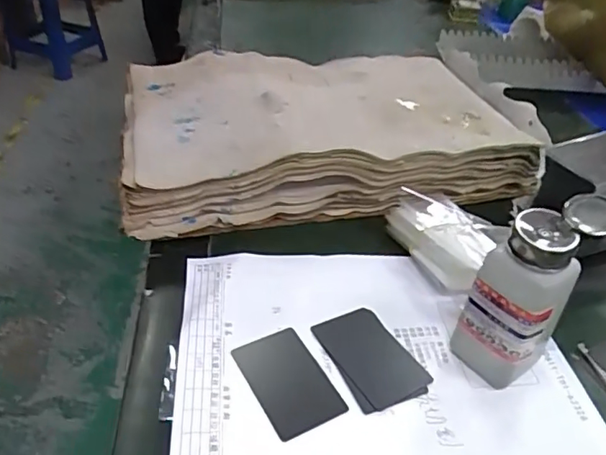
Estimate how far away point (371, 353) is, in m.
0.418
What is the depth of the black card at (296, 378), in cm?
39.4
